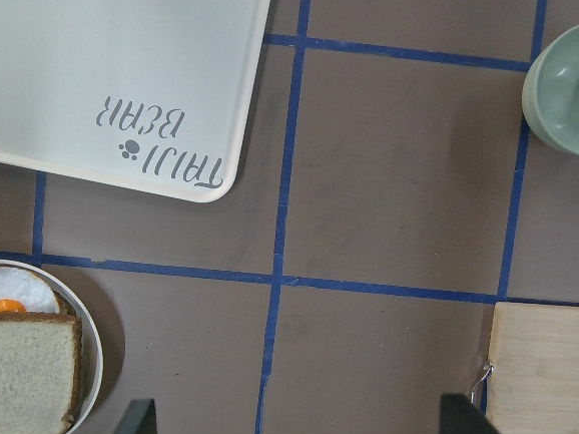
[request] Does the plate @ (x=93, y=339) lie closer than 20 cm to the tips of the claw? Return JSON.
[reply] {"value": false}
